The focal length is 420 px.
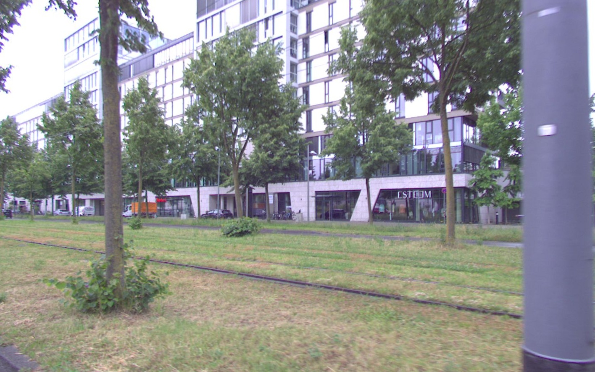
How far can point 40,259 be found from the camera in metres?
12.2

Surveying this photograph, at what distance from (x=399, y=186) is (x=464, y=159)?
21.7 ft

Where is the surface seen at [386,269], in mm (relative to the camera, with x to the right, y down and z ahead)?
(2014, 1836, 9447)

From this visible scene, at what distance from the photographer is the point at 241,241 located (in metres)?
19.5

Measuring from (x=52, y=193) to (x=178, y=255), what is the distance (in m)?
66.5

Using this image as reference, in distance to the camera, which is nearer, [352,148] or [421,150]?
[352,148]

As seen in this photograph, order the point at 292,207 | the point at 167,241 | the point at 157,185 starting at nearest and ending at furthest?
the point at 167,241
the point at 157,185
the point at 292,207

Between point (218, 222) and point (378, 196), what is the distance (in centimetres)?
1670

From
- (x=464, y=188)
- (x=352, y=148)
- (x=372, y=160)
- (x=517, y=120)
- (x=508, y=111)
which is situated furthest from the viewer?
(x=464, y=188)

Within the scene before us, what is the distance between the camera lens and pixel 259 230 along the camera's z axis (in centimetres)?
2022

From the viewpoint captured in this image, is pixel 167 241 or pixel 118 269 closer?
pixel 118 269

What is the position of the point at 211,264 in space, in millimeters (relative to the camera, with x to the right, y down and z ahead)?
(-2183, 1945, 10673)

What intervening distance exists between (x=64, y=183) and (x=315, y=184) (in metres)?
37.5

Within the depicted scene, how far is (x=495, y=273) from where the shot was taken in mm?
8879

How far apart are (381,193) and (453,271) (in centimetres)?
3508

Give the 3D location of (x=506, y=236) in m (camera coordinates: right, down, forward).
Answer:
(10.16, 2.36, 20.45)

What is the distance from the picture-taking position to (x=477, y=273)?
8832 millimetres

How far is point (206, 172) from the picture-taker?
134ft

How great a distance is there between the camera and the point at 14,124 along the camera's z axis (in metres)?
47.0

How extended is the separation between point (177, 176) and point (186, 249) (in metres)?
26.8

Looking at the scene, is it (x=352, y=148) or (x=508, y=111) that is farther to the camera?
(x=352, y=148)

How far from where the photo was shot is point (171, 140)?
27.6 metres

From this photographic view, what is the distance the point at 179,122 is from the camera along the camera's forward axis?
68.0m
